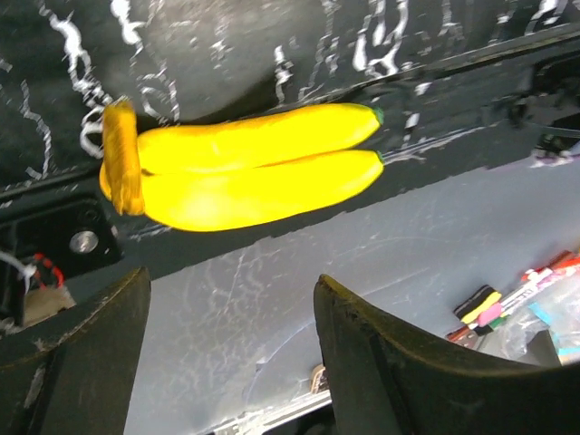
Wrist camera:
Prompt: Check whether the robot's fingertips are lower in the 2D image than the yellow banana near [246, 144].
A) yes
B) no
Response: A

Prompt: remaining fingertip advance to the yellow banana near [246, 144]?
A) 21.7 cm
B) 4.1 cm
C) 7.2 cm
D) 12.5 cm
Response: D

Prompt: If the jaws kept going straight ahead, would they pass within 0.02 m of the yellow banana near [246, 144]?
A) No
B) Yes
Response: A

